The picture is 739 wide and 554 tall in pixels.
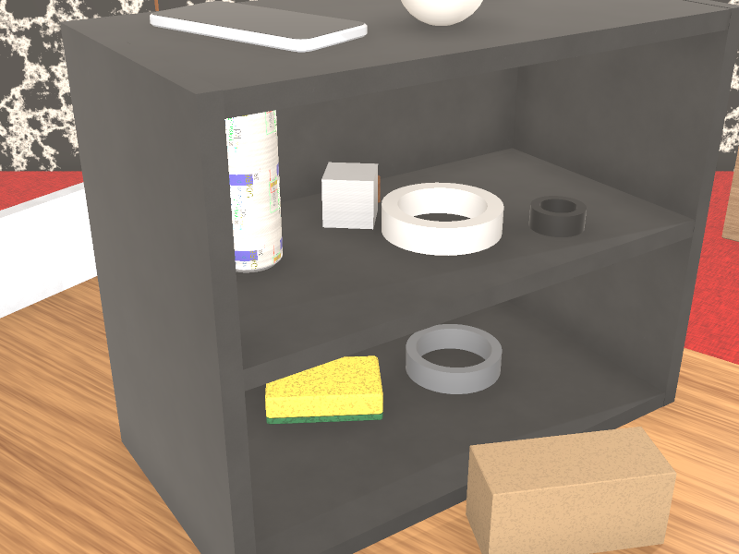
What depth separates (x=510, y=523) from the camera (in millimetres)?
684

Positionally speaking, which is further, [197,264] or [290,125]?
[290,125]

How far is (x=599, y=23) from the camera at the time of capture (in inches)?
26.48

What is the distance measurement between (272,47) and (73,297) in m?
0.60

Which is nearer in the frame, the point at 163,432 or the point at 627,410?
the point at 163,432

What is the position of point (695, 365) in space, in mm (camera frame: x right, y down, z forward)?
(342, 93, 962)

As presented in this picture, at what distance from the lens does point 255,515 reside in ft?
2.39

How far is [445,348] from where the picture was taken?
96.0 centimetres

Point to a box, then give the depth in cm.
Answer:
[569, 493], 68.1 cm

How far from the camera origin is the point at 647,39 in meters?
0.68

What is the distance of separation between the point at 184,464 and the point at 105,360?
316mm

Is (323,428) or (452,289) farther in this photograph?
(323,428)

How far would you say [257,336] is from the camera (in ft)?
2.04

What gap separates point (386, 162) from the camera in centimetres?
89.5

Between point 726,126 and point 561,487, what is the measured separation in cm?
295.0

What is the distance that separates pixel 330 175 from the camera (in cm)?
77.9

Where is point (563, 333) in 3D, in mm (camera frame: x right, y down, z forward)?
(209, 61, 988)

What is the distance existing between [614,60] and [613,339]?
277 millimetres
